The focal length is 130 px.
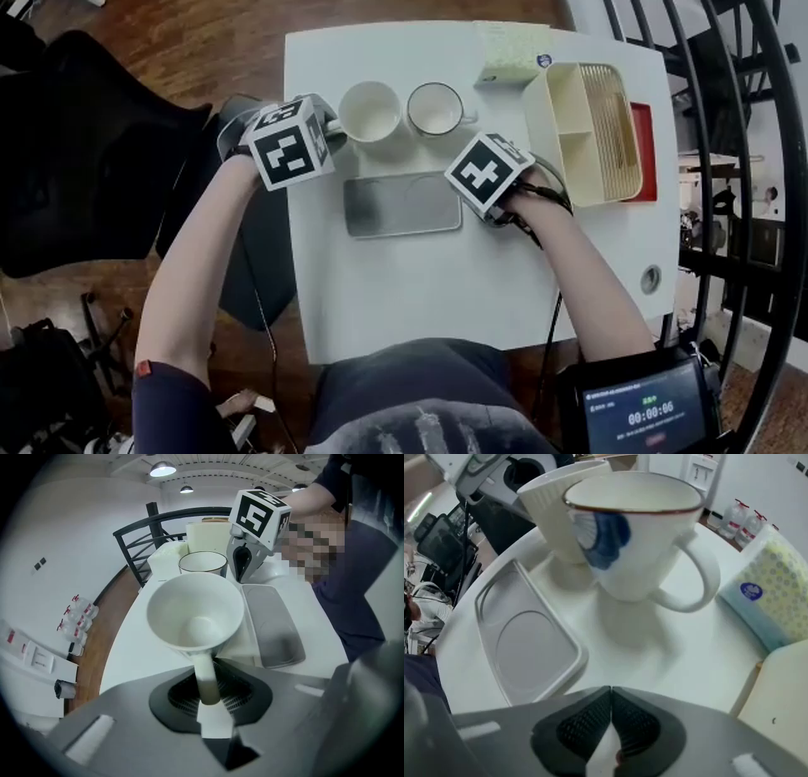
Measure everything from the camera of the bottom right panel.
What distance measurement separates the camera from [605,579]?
0.092 m

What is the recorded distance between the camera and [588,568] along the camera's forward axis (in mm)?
157

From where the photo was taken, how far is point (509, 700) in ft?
0.330

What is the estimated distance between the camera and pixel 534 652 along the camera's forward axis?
0.110m

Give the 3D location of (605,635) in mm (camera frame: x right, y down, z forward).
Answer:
(-1, 20, 121)

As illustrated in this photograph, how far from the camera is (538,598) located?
12.9 cm

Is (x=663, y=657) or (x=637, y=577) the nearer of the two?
(x=637, y=577)

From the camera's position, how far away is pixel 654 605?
0.411ft

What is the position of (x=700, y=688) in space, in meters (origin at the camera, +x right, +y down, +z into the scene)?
(0.086, 0.065, 0.088)

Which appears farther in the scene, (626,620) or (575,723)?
(626,620)

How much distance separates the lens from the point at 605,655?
11.4 cm

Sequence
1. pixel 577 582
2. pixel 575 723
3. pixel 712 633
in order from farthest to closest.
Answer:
pixel 577 582 → pixel 712 633 → pixel 575 723

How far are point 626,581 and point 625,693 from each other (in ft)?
0.267

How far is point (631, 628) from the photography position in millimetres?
120

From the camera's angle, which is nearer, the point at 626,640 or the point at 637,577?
the point at 637,577

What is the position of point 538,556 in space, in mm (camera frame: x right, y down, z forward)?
(-106, -94, 182)

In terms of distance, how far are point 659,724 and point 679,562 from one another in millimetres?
168

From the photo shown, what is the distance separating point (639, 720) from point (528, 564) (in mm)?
235

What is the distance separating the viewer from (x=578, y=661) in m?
0.099

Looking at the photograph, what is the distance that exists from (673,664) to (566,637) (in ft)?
0.328

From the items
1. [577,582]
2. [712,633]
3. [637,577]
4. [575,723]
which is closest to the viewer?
[575,723]

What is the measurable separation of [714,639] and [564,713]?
143mm

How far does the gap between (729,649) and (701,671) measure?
1.66 inches
